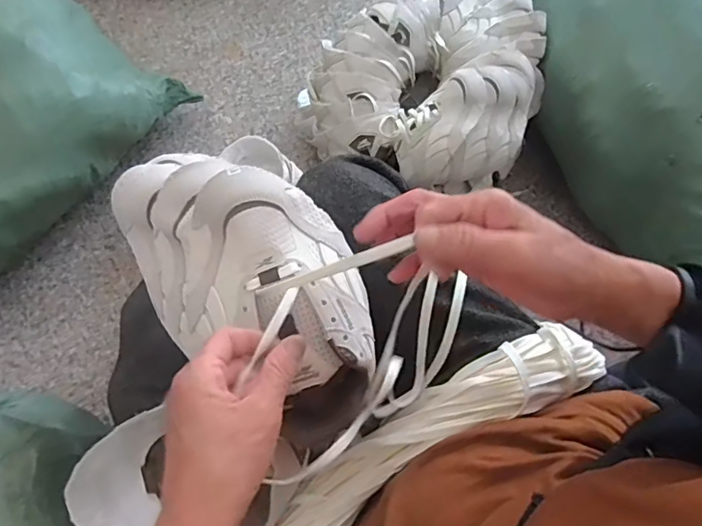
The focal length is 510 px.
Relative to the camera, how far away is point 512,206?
308 mm

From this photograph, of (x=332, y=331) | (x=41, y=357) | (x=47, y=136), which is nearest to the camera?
(x=332, y=331)

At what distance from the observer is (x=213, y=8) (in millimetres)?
1203

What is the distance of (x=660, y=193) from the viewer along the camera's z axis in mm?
740

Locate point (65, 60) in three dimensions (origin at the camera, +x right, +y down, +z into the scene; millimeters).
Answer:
(-478, -342, 840)

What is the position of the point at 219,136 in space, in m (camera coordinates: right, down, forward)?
(-0.281, -0.274, 1.082)

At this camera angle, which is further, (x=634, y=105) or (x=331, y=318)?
(x=634, y=105)

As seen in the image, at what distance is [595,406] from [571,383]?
0.025 metres

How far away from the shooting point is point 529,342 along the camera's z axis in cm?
44.7

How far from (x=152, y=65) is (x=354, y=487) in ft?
3.475

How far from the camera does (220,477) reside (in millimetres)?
284

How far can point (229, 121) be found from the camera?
1095mm

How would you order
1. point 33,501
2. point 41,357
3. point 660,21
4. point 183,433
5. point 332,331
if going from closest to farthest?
point 183,433, point 332,331, point 33,501, point 660,21, point 41,357

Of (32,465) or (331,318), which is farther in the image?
(32,465)

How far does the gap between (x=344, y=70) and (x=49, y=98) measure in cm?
48.1

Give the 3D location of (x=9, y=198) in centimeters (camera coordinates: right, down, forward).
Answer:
(-54.5, -10.6, 82.3)

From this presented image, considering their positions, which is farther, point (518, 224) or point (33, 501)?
point (33, 501)

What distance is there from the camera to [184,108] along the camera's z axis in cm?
111.3

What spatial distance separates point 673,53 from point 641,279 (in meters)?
0.621

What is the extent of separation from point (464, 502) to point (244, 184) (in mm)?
278

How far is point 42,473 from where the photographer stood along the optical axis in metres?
0.554

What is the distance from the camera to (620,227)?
33.36 inches

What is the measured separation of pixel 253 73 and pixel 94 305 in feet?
1.951
